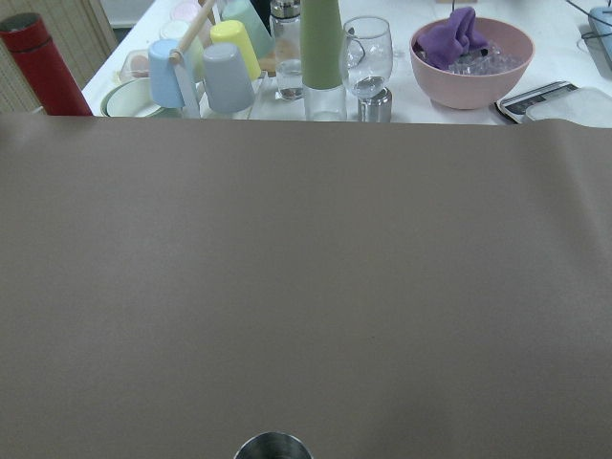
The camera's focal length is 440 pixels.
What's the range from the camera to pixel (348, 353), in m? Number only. 0.40
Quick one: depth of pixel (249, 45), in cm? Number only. 81
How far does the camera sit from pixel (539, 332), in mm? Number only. 406
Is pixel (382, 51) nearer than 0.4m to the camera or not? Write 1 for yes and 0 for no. 0
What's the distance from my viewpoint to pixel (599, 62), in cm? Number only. 95
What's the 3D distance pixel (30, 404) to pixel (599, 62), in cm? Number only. 116
